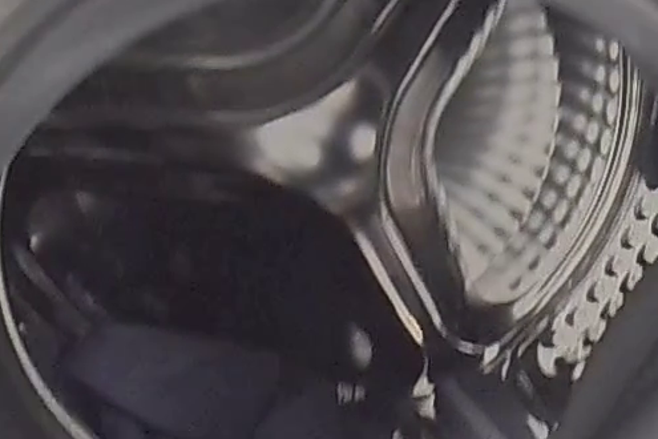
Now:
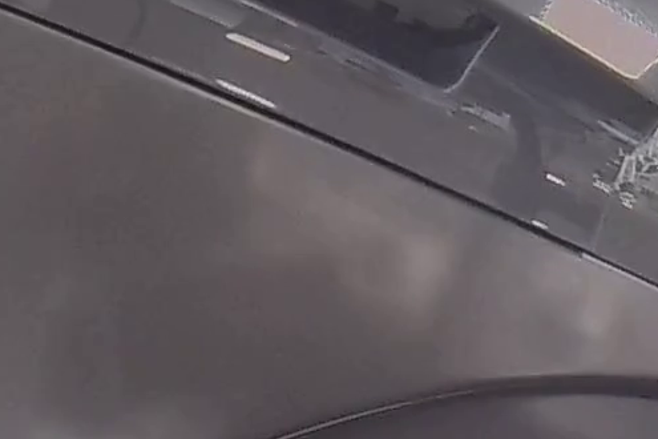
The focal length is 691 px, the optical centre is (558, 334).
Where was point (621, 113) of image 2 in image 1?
out of view
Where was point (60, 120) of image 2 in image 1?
out of view
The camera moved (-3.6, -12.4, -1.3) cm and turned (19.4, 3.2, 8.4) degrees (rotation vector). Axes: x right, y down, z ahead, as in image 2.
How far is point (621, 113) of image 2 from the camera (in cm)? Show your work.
Match in image 1: out of view, so can't triangulate
Depth ≈ 16.0 cm
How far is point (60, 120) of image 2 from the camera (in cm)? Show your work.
Match in image 1: out of view, so can't triangulate
Depth ≈ 11.1 cm
